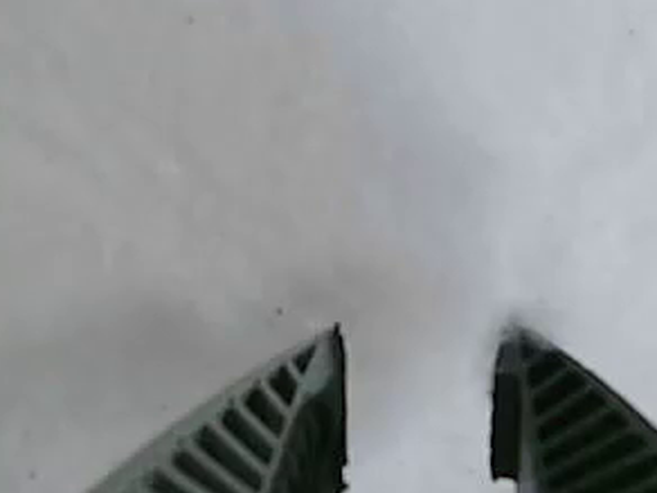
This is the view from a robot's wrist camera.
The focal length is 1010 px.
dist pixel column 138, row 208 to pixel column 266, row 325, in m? Somewhere around 0.024 meters.
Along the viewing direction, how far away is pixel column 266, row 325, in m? Maybe 0.141 meters.
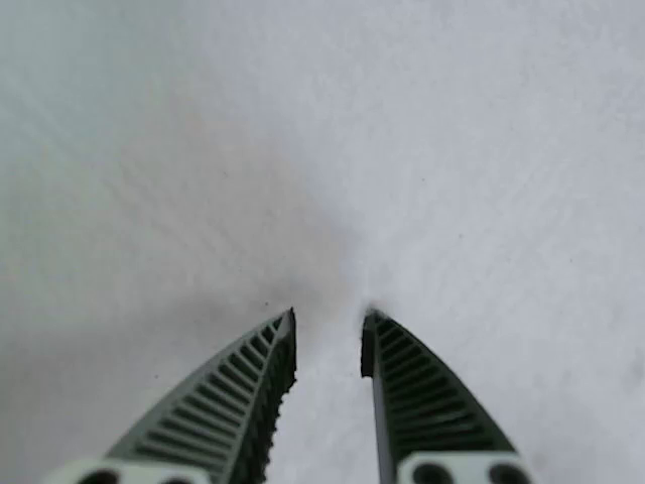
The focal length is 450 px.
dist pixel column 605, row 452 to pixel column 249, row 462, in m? Somewhere around 0.122 meters.
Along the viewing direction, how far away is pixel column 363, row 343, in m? Maybe 0.123 meters.
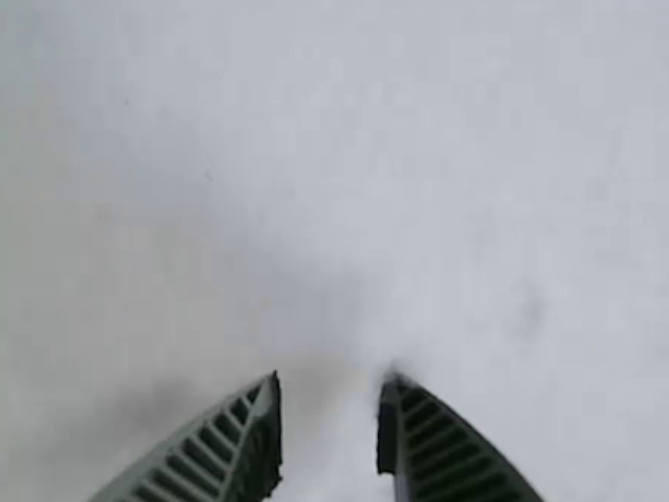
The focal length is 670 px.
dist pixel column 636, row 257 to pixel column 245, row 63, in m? Somewhere around 0.092 meters.
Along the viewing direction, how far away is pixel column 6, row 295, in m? Maybe 0.134 meters.
